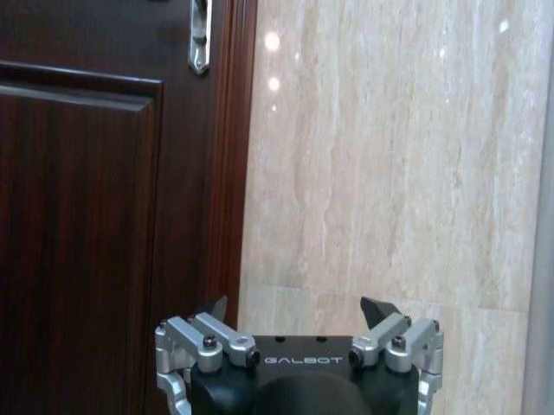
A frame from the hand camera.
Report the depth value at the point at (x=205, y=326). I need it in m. 0.143m
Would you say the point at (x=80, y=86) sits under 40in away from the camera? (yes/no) yes
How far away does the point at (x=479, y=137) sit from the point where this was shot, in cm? 47.0cm
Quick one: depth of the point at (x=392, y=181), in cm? 46.5cm
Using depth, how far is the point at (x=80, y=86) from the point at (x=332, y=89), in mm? 481mm
